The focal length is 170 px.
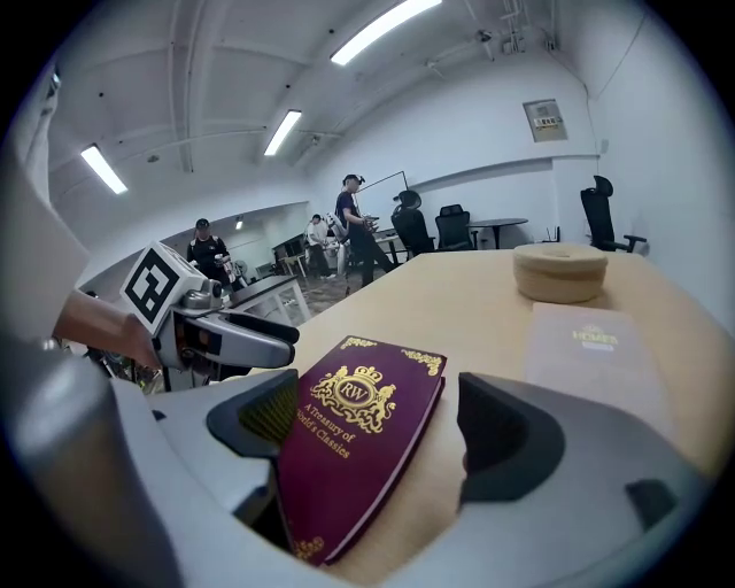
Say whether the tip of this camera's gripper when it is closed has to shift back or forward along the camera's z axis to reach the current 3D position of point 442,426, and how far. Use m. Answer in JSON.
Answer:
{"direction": "forward", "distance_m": 0.035}

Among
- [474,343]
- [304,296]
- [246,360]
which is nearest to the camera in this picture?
[246,360]

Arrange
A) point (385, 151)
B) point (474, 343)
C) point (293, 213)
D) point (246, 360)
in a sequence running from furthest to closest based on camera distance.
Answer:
point (293, 213) > point (385, 151) > point (474, 343) > point (246, 360)

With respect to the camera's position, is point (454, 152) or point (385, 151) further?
point (385, 151)

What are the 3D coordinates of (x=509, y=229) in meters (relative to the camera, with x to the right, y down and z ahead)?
(1.874, -0.839, 1.984)

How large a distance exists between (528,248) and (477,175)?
8.201 feet

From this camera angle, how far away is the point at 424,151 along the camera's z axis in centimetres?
217.9

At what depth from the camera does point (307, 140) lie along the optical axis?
294.8 centimetres

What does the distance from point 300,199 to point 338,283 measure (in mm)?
2563

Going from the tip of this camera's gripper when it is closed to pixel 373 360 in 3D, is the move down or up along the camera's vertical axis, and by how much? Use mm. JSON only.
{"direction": "down", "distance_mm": 32}

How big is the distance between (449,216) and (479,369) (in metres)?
2.582

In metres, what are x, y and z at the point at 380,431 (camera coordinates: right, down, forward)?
(0.005, 0.115, 0.116)

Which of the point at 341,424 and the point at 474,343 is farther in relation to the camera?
the point at 474,343

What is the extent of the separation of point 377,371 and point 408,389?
1.71 inches

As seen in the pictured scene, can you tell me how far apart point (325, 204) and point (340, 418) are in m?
4.767

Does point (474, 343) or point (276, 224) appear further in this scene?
point (276, 224)

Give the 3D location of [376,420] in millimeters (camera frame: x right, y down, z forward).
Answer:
(1, 112, 126)

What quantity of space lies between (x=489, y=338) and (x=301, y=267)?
5.622 meters

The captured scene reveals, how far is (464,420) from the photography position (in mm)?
65

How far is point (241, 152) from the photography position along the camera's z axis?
252.0 centimetres

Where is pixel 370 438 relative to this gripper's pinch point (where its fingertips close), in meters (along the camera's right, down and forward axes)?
(0.003, 0.065, 0.006)

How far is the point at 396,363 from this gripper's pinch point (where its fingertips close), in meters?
0.089

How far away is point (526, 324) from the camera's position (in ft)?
0.756

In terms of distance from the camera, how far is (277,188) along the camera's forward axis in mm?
3579

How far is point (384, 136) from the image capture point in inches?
94.96

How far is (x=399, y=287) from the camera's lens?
1.734ft

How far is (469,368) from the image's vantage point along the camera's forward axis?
0.200m
